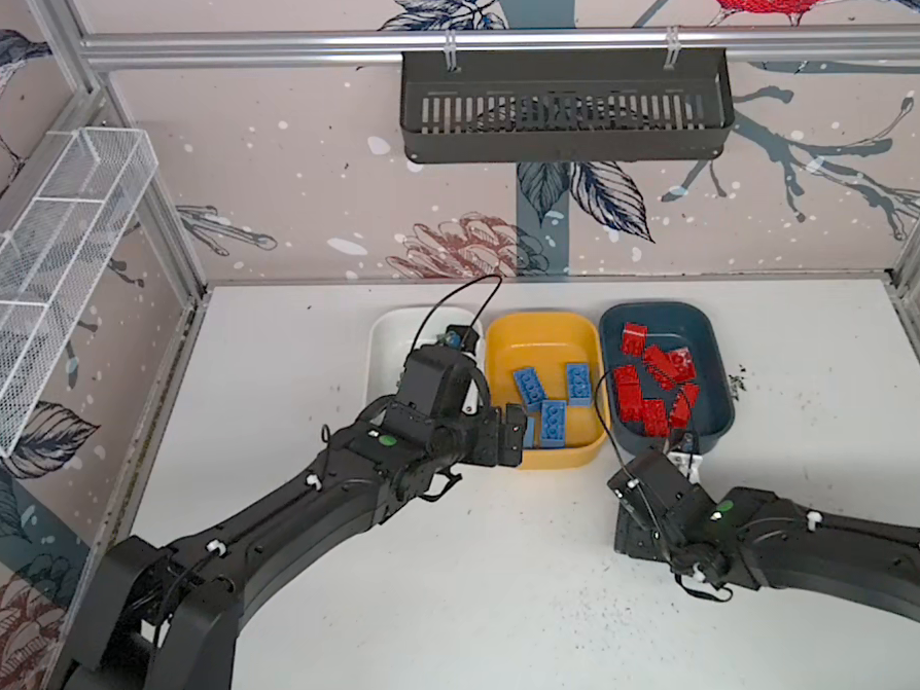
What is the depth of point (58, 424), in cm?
92.8
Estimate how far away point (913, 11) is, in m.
0.941
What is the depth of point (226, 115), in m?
1.047
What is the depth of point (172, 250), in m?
1.194
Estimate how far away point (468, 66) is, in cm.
94.8
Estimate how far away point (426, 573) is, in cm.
91.9
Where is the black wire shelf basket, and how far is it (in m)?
(508, 107), 1.081 m
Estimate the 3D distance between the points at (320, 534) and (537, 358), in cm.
59.5
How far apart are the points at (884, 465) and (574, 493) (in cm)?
42.3
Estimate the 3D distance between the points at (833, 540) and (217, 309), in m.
1.000
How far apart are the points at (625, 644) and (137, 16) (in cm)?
96.3
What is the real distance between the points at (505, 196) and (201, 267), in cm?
53.1
